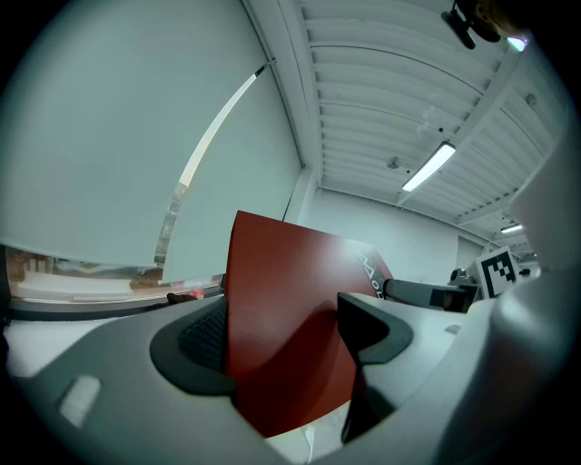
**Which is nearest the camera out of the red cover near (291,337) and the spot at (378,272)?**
the red cover near (291,337)

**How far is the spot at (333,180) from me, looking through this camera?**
3.06 metres

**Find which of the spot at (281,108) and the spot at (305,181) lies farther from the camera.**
the spot at (305,181)

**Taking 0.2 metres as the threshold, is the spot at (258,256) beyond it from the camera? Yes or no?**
no

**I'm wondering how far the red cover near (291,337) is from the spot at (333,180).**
3.43 metres

